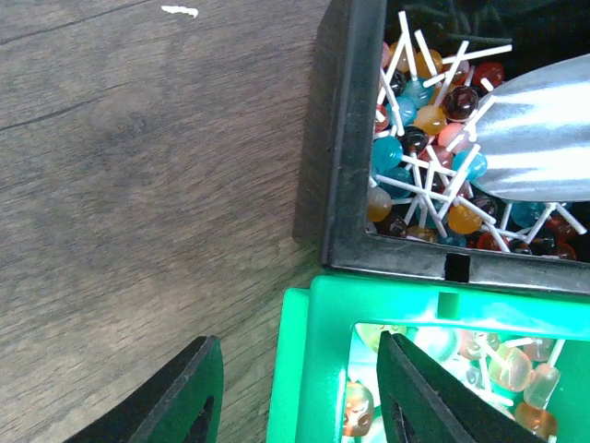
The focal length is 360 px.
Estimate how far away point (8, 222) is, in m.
0.137
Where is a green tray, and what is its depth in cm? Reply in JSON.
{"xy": [323, 313], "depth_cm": 8.5}
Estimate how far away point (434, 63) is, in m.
0.165
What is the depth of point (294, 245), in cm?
16.3
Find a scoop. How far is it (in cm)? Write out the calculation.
Location: (533, 134)
Edge pixels: (531, 71), (531, 200)
Apparent size = 200 − 71 = 129 px
True size ≈ 5.5 cm
Distance from the camera = focal length × true size / apparent size = 360 × 5.5 / 129 = 15.3 cm
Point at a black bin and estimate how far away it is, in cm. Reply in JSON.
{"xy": [548, 31], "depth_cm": 17.6}
